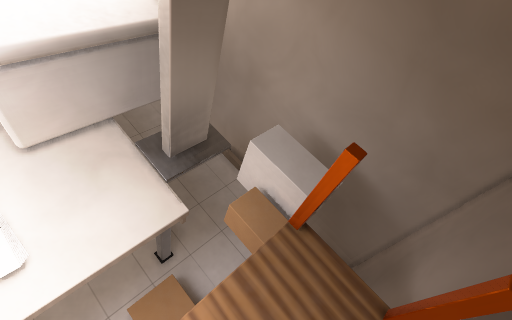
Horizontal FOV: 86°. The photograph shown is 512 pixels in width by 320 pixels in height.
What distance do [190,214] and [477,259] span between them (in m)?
1.81

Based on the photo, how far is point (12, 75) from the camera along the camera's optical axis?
113.0 centimetres

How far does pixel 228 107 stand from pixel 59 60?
4.320ft

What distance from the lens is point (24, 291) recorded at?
1.06 metres

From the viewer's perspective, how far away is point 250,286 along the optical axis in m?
0.79

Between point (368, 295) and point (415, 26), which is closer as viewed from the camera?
point (368, 295)

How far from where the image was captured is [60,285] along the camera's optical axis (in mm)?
1104

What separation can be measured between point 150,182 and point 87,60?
65.7cm

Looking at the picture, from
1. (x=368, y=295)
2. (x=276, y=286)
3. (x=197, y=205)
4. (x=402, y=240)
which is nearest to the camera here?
(x=276, y=286)

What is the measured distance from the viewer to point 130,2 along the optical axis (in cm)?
143.9

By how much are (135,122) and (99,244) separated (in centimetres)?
163.2

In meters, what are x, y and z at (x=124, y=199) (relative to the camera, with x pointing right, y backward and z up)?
(-0.659, -1.379, -0.198)

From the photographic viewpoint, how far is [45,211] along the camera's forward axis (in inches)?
49.43

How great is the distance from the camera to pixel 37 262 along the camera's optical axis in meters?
1.13

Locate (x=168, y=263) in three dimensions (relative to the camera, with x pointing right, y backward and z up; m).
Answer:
(-0.618, -1.944, -0.731)

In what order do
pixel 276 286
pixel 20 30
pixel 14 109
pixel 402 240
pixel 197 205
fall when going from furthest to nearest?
pixel 197 205 > pixel 402 240 > pixel 14 109 > pixel 20 30 > pixel 276 286

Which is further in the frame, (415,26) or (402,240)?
(402,240)

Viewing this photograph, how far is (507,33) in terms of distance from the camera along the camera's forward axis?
0.97 m

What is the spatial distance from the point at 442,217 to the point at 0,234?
2.05 metres

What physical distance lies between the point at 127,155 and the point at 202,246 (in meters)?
0.92

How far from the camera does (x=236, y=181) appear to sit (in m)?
2.50

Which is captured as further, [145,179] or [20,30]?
[145,179]

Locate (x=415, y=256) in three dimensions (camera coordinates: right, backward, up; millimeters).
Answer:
(755, -1303, -457)
